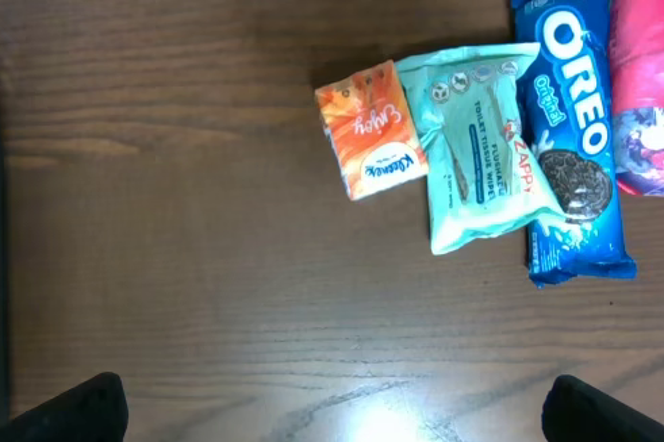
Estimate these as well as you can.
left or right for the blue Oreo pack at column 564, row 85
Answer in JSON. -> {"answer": "right"}
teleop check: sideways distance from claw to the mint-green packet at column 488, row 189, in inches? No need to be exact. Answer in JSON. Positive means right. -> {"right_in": 4}
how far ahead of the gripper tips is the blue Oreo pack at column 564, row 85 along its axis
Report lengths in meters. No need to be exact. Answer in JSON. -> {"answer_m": 0.20}
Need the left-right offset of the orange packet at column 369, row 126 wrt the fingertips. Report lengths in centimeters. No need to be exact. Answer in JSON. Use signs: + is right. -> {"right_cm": 2}
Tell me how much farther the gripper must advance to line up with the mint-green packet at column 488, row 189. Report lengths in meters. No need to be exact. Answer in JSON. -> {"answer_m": 0.18}
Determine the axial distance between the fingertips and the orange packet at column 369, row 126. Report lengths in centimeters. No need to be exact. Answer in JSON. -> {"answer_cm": 20}
